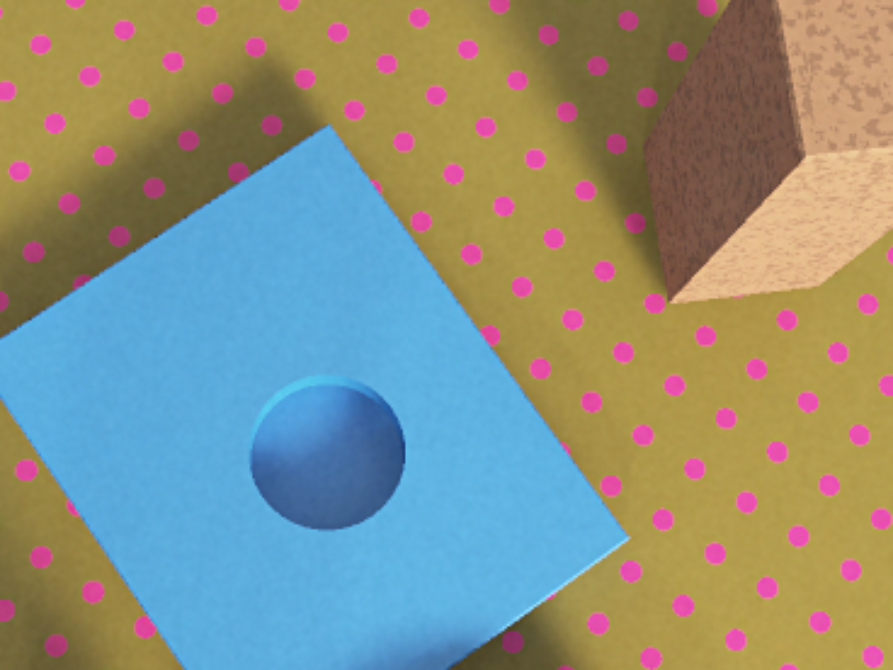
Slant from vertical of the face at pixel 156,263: 90 degrees
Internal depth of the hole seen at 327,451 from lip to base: 0.012 metres
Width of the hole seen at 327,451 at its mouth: 0.036 metres
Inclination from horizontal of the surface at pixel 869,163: 89 degrees
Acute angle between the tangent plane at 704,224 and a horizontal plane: 90 degrees
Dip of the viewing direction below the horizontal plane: 77 degrees
